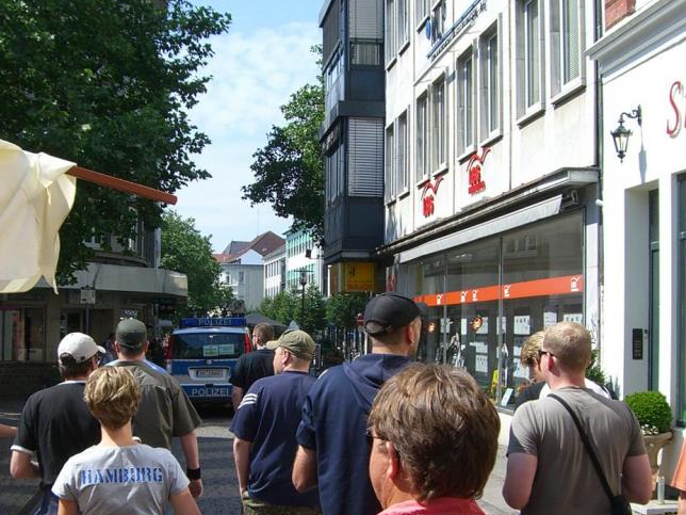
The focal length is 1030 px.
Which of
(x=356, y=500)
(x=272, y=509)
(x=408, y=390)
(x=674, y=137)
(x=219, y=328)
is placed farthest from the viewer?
(x=219, y=328)

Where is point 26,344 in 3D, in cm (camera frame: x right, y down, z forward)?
(-1161, 319, 3733)

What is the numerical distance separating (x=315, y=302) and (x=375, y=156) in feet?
94.8

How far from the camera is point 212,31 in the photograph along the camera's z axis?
2414 centimetres

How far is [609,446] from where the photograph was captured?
3845 mm

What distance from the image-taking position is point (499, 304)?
56.7ft

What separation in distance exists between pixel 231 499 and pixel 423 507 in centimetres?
924

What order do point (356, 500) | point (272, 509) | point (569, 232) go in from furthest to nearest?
point (569, 232), point (272, 509), point (356, 500)

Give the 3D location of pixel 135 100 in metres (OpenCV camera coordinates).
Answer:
(-4.43, -3.34, 22.07)

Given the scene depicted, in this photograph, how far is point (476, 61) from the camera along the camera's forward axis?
18359 millimetres

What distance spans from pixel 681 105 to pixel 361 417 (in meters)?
7.79

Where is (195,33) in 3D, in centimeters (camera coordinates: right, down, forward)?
(-339, -513, 2384)

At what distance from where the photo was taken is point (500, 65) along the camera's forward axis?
1707cm

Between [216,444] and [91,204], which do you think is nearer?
[216,444]

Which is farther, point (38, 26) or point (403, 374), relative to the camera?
point (38, 26)

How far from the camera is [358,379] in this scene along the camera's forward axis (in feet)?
13.3

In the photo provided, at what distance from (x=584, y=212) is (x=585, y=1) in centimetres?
272

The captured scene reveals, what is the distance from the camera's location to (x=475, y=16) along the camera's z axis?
1823 centimetres

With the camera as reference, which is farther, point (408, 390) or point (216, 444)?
point (216, 444)

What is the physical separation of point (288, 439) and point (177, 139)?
16806mm

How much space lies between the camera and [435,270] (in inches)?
867

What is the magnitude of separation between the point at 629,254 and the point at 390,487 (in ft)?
34.7

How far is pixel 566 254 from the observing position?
14267 millimetres
